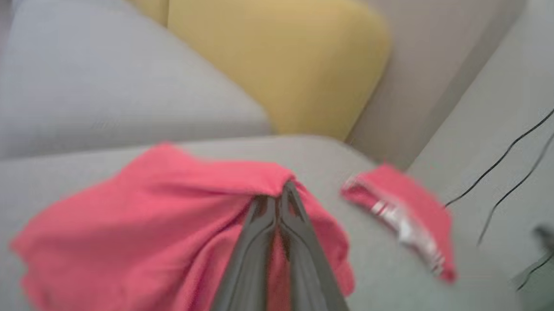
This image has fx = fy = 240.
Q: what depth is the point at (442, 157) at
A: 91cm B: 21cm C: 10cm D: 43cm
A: A
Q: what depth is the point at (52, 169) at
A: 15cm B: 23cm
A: B
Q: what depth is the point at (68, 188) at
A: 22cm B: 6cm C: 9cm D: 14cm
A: A
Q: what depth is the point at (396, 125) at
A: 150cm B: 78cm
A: B
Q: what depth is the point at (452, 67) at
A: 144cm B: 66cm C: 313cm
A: B
